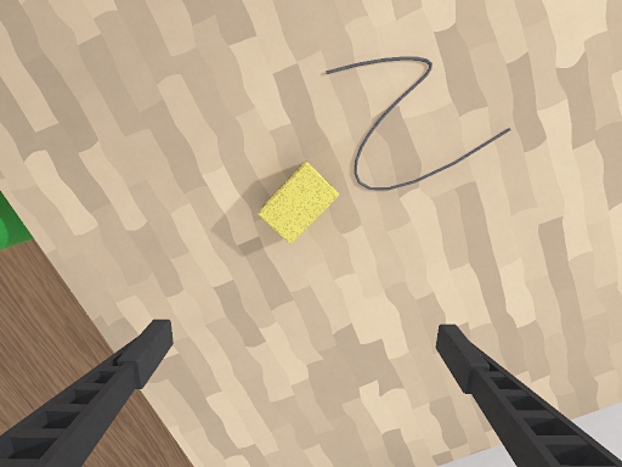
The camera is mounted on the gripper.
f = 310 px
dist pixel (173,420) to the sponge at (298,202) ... 424 millimetres.
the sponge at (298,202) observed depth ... 383 millimetres.
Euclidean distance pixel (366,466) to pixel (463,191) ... 499 millimetres.
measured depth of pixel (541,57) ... 385 millimetres.
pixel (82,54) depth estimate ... 368 millimetres.
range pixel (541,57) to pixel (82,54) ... 559 millimetres.
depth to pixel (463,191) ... 426 millimetres.
